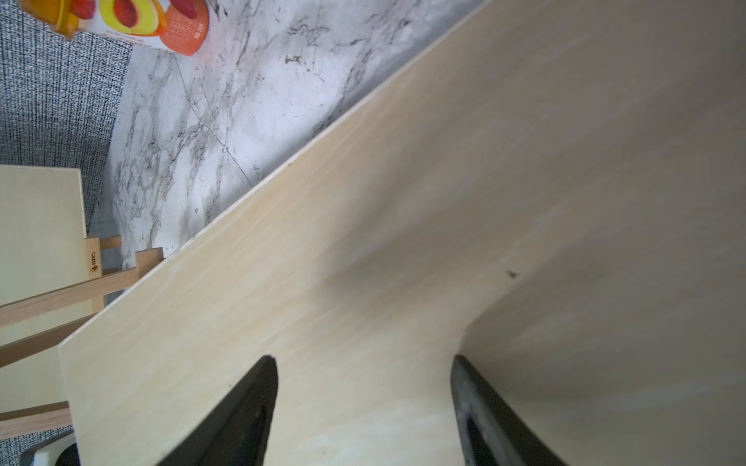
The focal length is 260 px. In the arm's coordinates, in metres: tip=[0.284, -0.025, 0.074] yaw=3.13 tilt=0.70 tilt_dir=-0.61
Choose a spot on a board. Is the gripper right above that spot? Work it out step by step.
Board: at (509, 219)
Spot straight below the gripper: (393, 347)
Gap right in the picture: about 0.040 m
Gap up in the picture: about 0.052 m
Picture right, in the arm's axes = (cos(yaw), sin(yaw)) = (cos(3.13), sin(3.13)) = (-1.000, 0.012)
Picture up, in the arm's axes = (-sin(yaw), cos(yaw)) = (-0.012, -1.000)
Move = gap right * picture right + gap up * picture up = 0.040 * (-1.000, 0.012) + 0.052 * (-0.012, -1.000) = (-0.041, -0.052) m
New position = tip + move = (0.284, -0.025) + (-0.041, -0.052) = (0.243, -0.077) m
Length of the move = sqrt((-0.041)^2 + (-0.052)^2) = 0.066 m
Lined up (within 0.02 m)? 0.066 >= 0.02, so no
